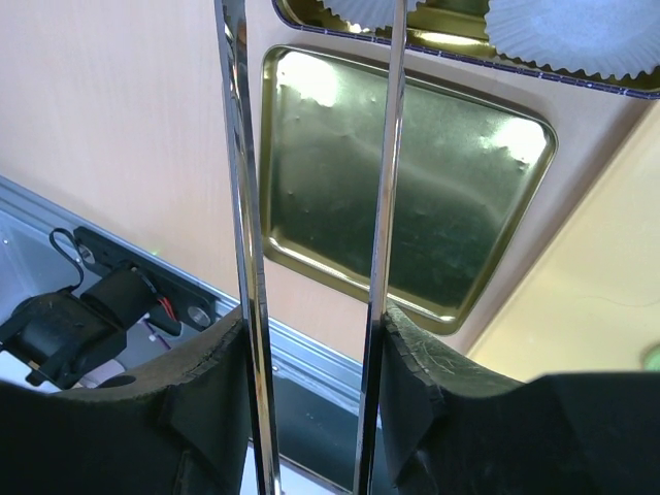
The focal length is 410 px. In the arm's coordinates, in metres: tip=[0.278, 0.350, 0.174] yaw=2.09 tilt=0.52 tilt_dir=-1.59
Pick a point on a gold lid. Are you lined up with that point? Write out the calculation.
Gold lid: at (413, 185)
Going straight down, the gripper lands at: (423, 163)
Offset right in the image ≈ -0.006 m
Offset up in the image ≈ -0.016 m
Image right, in the arm's axes = (cos(yaw), sin(yaw)) = (cos(2.09), sin(2.09)) = (-0.496, 0.868)
Image up, in the arm's axes = (-sin(yaw), cos(yaw)) = (-0.868, -0.496)
Move = offset right * image right + offset up * image up = -0.006 * (-0.496, 0.868) + (-0.016) * (-0.868, -0.496) = (0.017, 0.003) m
Goal = tip + move = (0.278, 0.350) + (0.017, 0.003) = (0.295, 0.353) m
Length of the move = sqrt(0.017^2 + 0.003^2) = 0.017 m
Lined up (within 0.02 m)? 0.017 < 0.02, so yes
